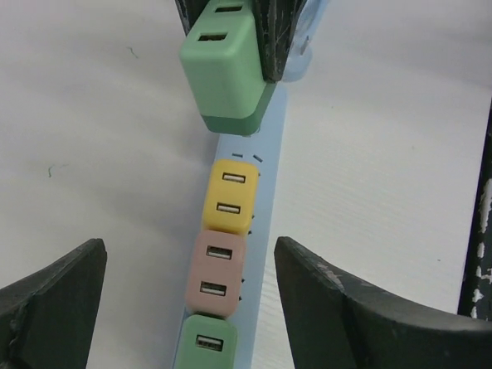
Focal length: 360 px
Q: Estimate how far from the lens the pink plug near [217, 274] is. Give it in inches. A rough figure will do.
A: Roughly 7 inches.
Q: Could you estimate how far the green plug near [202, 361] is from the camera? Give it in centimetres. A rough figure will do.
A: Roughly 16 centimetres.
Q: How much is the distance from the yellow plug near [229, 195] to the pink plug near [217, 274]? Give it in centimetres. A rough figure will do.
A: Roughly 4 centimetres.
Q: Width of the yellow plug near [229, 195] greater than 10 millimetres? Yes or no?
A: Yes.
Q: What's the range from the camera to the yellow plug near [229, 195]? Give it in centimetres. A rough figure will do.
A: Roughly 19 centimetres.
